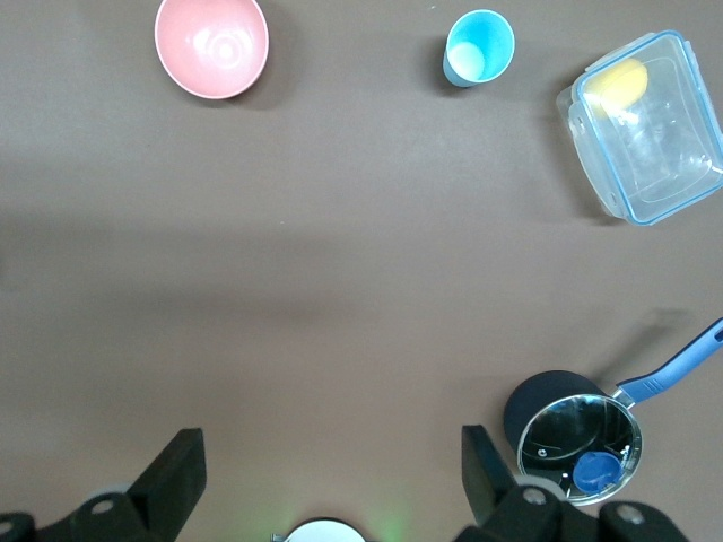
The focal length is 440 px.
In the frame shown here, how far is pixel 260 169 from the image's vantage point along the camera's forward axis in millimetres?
597

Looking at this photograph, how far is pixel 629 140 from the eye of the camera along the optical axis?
530mm

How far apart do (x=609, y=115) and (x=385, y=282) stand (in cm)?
35.1

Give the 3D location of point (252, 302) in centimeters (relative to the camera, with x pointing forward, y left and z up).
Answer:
(63.7, 16.3, -4.3)

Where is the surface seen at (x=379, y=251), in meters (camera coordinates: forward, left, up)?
(0.619, -0.021, 0.030)

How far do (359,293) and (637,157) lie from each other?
39.7cm

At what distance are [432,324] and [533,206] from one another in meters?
0.22

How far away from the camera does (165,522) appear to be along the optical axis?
0.12 metres

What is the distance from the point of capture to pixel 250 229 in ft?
2.02

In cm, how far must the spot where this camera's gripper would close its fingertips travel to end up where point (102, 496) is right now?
7.9

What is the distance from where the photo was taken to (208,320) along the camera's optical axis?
64.4 cm

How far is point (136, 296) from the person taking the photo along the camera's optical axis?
0.64 m

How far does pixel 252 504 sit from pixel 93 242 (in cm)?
47.9

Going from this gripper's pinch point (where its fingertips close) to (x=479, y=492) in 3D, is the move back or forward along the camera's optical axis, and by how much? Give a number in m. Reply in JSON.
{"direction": "back", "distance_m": 0.038}

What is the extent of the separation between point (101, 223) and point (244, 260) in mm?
209

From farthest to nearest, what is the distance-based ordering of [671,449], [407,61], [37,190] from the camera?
[671,449] > [37,190] > [407,61]

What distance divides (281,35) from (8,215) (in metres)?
0.46

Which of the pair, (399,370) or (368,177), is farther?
(399,370)

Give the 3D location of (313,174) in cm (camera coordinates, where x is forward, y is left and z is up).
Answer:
(59.7, 6.9, 13.4)

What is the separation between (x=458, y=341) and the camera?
0.65m

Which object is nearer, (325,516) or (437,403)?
(437,403)

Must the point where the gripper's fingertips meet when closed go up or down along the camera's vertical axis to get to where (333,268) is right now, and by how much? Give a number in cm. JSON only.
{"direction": "up", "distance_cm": 6.6}

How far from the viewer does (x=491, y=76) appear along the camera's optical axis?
524mm

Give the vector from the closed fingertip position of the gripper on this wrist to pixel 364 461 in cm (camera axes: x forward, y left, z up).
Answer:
(52.9, -1.1, -24.0)

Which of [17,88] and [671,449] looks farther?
[671,449]

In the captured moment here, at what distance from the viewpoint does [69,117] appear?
0.58m

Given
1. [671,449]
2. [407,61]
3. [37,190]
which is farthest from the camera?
[671,449]
